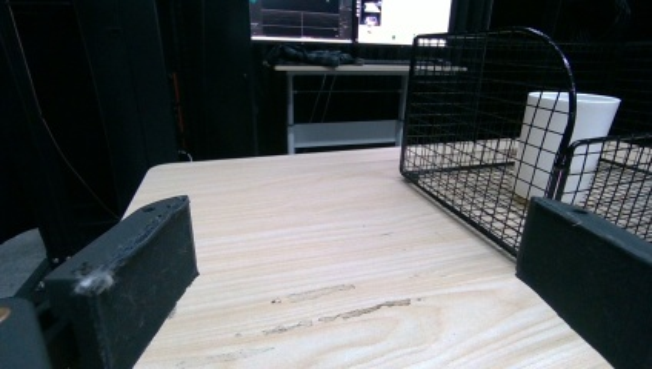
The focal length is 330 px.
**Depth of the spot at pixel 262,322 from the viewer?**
Around 0.197 m

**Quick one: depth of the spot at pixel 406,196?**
Around 0.373 m

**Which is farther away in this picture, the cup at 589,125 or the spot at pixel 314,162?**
The spot at pixel 314,162

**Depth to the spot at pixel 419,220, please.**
Around 0.319 m

